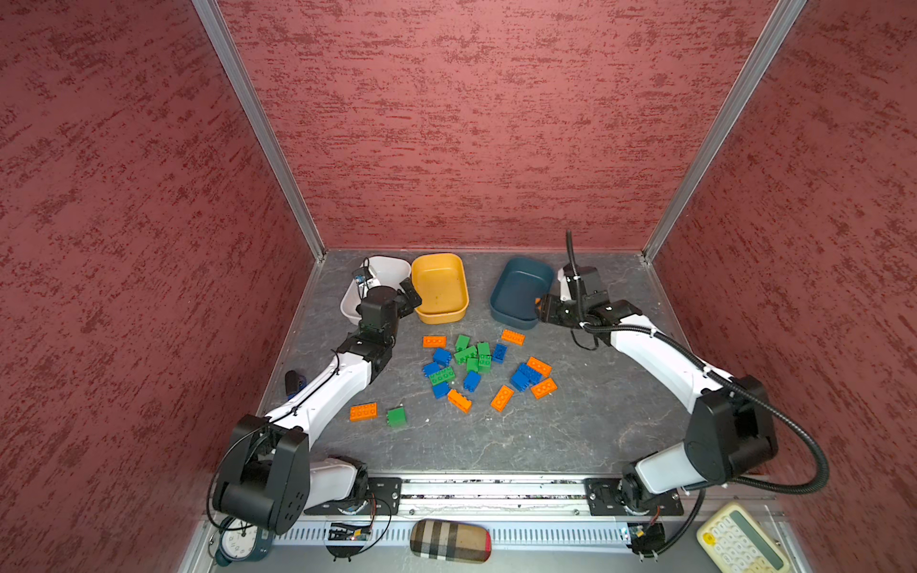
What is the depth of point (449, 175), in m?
1.031
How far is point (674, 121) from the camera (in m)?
0.915
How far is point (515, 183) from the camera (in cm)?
105.2
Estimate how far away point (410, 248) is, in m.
1.269
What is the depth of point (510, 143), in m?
0.950
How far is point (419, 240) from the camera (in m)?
1.249
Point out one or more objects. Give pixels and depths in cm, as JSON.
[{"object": "blue lego", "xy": [441, 356], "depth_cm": 95.9}, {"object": "blue lego", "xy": [431, 368], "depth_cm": 94.0}, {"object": "blue lego", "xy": [439, 391], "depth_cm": 90.9}, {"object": "blue lego", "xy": [501, 350], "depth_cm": 97.6}, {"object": "blue lego pair", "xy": [524, 376], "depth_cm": 91.3}, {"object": "orange lego", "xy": [458, 399], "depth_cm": 87.2}]
